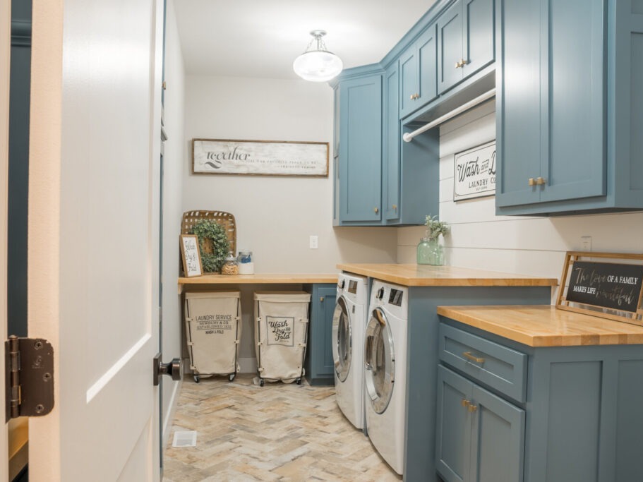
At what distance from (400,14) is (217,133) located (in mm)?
1905

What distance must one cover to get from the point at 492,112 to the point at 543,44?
0.90 m

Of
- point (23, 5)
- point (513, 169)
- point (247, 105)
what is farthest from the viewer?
point (247, 105)

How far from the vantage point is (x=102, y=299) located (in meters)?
0.72

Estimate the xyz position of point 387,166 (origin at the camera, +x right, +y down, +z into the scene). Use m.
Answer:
(0.50, -0.57, 3.78)

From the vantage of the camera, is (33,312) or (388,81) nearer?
(33,312)

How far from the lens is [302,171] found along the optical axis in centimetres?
448

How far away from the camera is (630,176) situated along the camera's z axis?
163 cm

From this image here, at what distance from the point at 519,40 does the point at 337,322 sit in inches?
80.5

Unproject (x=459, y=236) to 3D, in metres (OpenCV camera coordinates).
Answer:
(0.91, -0.03, 3.29)

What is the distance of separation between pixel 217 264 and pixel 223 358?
0.77m

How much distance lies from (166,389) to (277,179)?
7.17 feet

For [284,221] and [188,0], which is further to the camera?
[284,221]

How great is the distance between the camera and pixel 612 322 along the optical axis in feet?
6.08

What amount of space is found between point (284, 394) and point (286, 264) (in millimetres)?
1205

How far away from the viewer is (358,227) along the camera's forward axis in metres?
4.57

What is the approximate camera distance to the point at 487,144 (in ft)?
9.54

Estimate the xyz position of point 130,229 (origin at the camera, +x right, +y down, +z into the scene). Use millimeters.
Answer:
(-349, -22, 894)

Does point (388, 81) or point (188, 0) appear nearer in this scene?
point (188, 0)

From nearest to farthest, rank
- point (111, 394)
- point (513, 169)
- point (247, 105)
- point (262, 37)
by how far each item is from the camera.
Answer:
1. point (111, 394)
2. point (513, 169)
3. point (262, 37)
4. point (247, 105)

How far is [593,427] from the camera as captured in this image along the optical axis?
1685 millimetres

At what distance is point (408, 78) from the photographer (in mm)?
3355

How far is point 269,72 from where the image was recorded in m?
4.30
